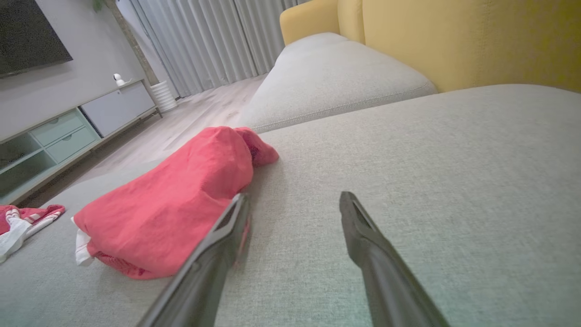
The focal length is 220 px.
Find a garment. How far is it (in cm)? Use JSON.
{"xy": [181, 200], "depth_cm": 17.8}
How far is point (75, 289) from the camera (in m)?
0.22
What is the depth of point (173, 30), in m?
3.22
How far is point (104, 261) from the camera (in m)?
0.21
